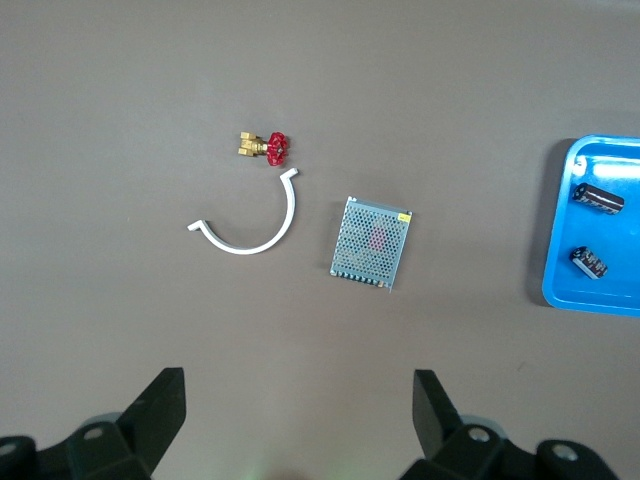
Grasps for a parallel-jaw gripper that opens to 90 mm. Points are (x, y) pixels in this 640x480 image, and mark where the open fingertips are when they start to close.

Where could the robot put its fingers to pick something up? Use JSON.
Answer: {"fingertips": [[264, 147], [291, 153]]}

